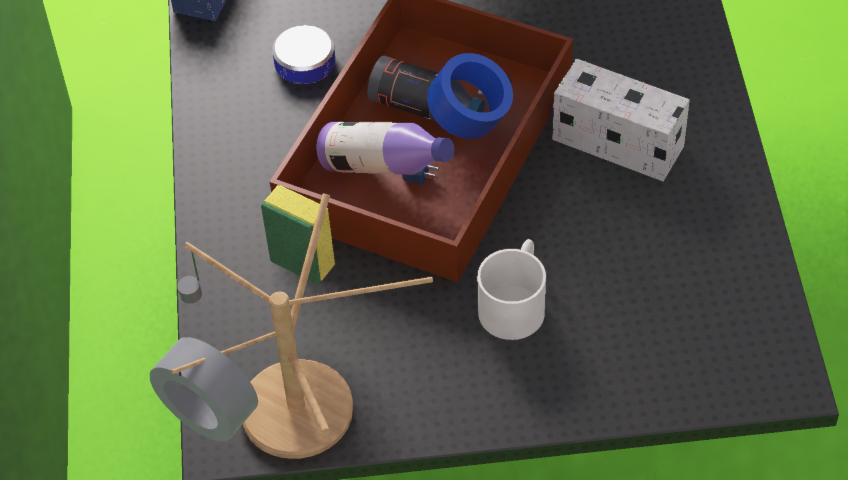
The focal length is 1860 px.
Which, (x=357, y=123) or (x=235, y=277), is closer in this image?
(x=235, y=277)

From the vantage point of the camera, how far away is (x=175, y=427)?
9.765 feet

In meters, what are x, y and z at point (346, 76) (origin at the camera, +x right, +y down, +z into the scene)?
(-0.103, -0.217, 2.476)

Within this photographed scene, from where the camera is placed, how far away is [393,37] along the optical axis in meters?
2.599

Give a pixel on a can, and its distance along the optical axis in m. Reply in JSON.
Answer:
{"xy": [304, 54], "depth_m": 2.546}

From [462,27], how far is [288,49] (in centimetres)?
24.1

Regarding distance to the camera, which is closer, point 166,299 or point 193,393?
point 193,393

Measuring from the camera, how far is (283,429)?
2.207 meters

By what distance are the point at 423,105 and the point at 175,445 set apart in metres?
0.804

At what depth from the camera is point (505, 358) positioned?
2.274 meters

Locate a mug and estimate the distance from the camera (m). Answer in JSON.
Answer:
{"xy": [512, 292], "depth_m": 2.329}

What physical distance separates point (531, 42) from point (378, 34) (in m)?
0.208

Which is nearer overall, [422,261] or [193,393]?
[193,393]

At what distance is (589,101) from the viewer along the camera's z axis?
239.8 centimetres

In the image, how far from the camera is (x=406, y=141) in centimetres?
233.3

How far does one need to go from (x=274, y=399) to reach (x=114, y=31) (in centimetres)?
146.5

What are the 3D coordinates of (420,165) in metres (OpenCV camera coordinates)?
(-0.004, -0.094, 2.343)

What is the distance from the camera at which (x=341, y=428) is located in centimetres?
220.5

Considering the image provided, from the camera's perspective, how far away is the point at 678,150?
2.448 meters
